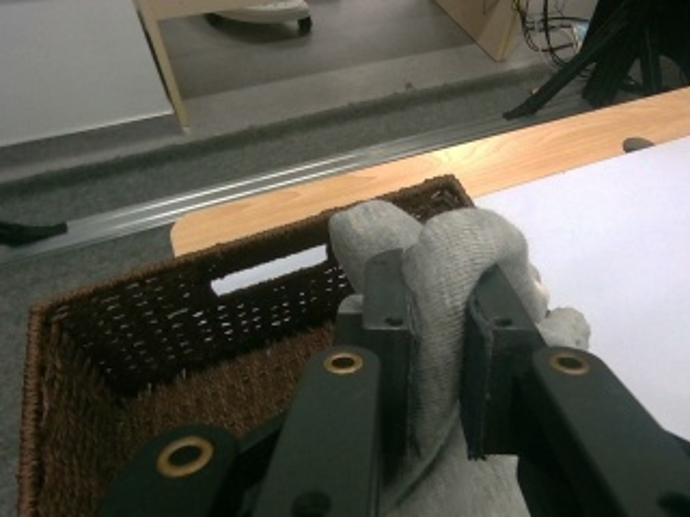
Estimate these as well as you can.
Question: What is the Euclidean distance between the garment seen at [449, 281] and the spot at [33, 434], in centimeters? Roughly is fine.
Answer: Around 22 centimeters.

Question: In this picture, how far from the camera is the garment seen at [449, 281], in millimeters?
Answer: Around 88 millimeters.

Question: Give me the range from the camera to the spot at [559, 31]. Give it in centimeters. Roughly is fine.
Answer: Around 182 centimeters.

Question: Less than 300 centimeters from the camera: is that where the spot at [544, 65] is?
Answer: Yes.

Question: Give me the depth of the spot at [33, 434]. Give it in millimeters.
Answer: Around 218 millimeters.

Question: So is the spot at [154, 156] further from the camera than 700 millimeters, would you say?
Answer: Yes.

